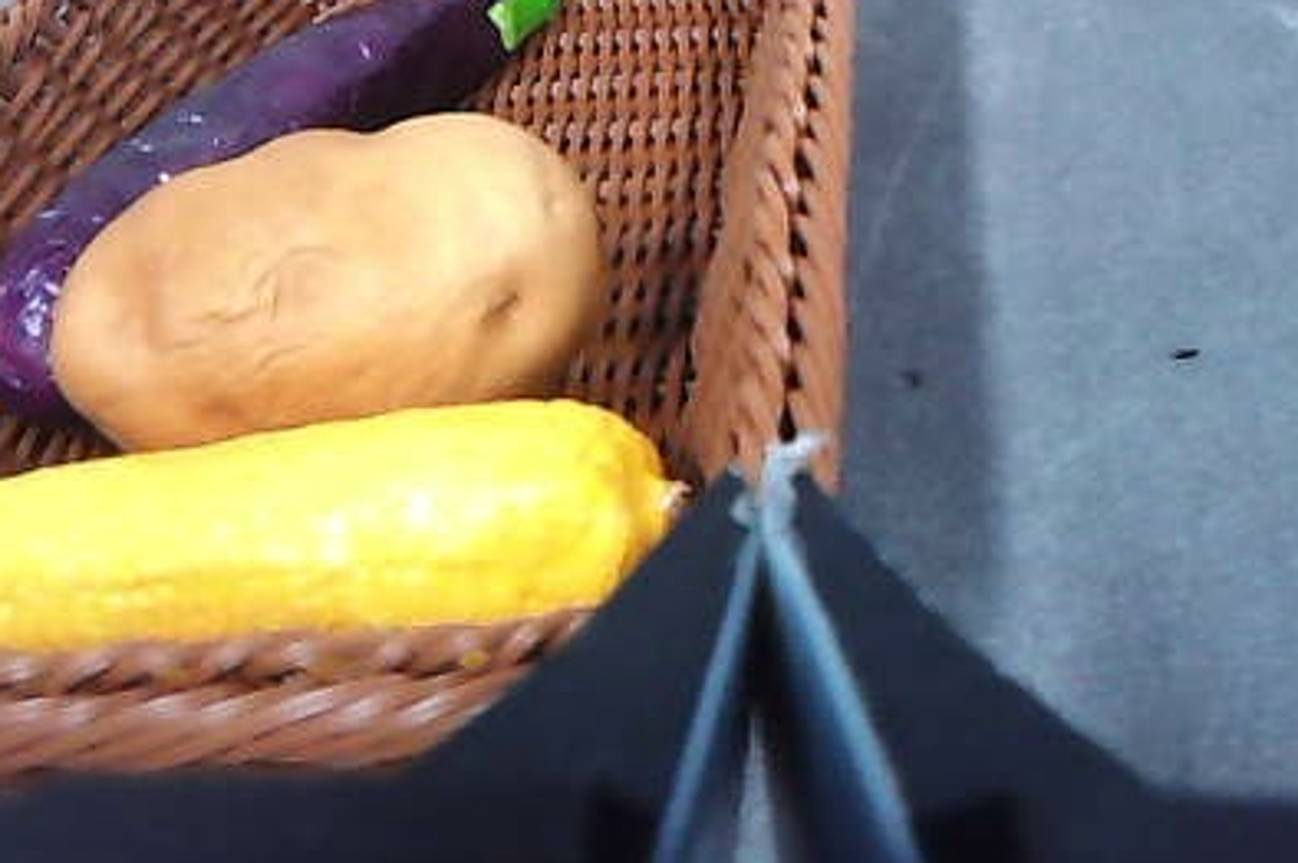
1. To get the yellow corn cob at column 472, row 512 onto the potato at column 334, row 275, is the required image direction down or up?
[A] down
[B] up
[B] up
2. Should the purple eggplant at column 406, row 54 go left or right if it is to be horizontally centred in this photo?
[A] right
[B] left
[A] right
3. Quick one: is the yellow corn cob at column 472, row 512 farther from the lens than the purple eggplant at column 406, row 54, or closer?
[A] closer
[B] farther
[A] closer
